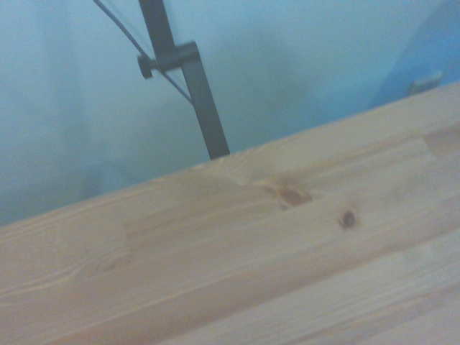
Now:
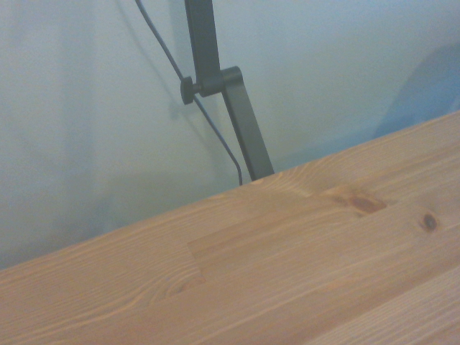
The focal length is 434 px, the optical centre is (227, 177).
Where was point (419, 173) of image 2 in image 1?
[355, 166]
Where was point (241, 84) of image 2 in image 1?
[197, 60]
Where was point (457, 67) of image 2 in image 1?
out of view
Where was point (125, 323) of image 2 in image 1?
[60, 293]
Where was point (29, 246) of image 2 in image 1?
[38, 184]
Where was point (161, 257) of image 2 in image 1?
[99, 236]
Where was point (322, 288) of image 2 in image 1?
[231, 276]
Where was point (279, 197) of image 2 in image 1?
[215, 184]
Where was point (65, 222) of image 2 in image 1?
[67, 165]
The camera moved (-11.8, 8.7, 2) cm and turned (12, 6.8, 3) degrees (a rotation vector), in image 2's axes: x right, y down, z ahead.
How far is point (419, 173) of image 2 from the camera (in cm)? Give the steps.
In image 1: (355, 166)
Lens distortion: small
Corrected for the turn = (355, 166) rotated by (-12, -6.8, -3) degrees = (304, 252)
Shift in x = 304 - 419 = -115 px
Pixels from centre = 304 - 227 = 77 px
Depth = (focal length * move right - pixels from centre * move ahead) / shift = (434 * (-11.8) - 77 * 2) / (-115) = (-5121.2 - 154) / (-115) = -5275.2 / (-115) = 45.9 cm
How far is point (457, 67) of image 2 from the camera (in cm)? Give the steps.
In image 1: out of view, so can't triangulate
Depth: about 98.1 cm
